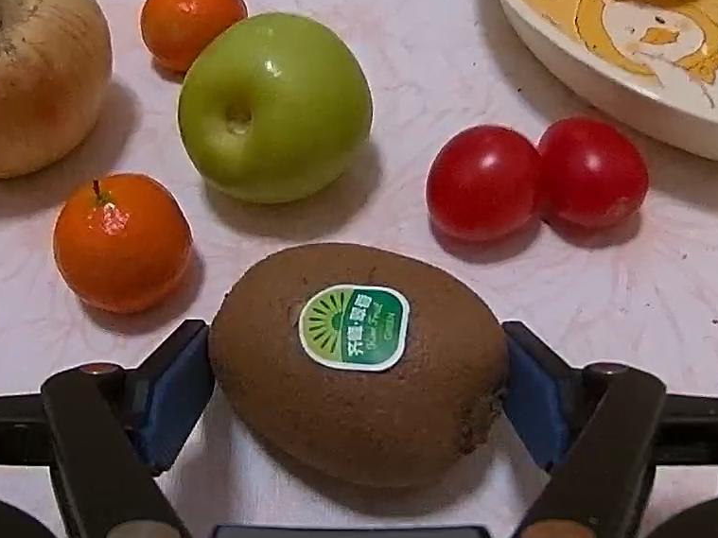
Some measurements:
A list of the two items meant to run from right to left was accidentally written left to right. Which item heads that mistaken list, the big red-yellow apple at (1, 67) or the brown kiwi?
The big red-yellow apple
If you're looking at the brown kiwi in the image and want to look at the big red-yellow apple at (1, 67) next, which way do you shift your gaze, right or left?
Left
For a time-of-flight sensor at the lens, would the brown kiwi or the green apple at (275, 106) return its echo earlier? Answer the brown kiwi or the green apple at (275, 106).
The brown kiwi
